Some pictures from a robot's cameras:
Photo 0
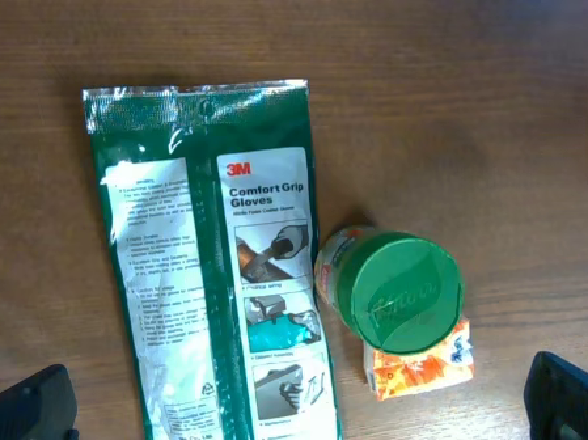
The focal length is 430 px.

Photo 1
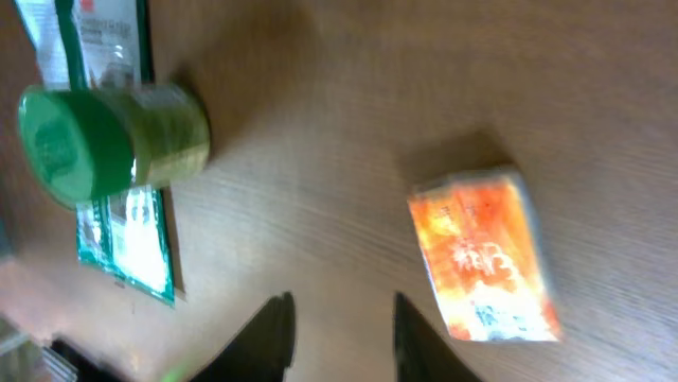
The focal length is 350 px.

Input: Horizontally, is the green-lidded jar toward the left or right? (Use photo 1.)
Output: left
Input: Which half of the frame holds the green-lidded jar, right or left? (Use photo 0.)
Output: right
